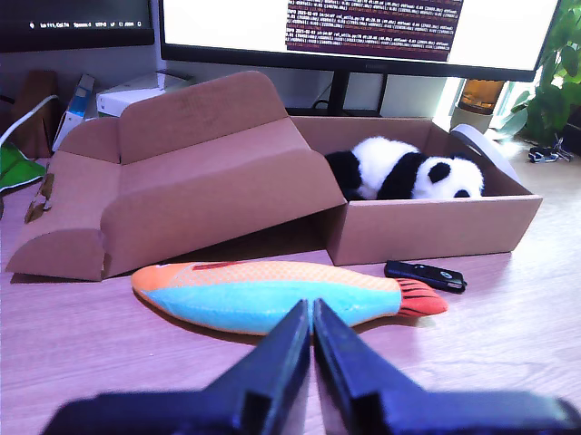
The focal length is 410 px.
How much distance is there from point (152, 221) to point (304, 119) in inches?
10.36

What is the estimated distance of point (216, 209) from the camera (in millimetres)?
311

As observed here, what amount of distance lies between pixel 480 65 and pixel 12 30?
58.8 centimetres

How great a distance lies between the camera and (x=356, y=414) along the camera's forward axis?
0.072 meters

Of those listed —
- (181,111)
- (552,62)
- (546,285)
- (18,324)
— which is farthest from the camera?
(552,62)

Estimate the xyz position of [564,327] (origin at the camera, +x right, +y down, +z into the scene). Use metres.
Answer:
(0.219, 0.085, 0.343)

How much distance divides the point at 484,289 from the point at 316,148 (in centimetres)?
26.8

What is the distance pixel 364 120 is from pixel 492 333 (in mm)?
305

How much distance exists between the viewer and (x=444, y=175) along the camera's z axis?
39.0 cm

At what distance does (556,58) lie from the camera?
66.0 centimetres

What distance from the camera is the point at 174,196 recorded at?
30.0 centimetres

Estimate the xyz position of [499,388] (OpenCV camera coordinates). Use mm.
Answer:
(137, 112, 283)

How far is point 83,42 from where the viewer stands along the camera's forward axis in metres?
0.456

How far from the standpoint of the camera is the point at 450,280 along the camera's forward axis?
36.2 cm

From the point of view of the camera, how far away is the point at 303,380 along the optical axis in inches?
4.24

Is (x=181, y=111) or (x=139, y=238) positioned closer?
(x=139, y=238)

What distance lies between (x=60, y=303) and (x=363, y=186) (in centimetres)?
30.0

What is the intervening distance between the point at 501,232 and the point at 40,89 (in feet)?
1.846

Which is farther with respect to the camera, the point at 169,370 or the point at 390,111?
the point at 390,111

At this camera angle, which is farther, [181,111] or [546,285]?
[181,111]

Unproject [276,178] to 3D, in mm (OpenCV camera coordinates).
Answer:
(-18, -35, 312)

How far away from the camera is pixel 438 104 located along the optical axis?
0.798 m

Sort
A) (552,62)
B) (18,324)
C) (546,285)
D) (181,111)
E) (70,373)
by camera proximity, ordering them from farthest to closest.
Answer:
(552,62) > (181,111) > (546,285) > (18,324) > (70,373)
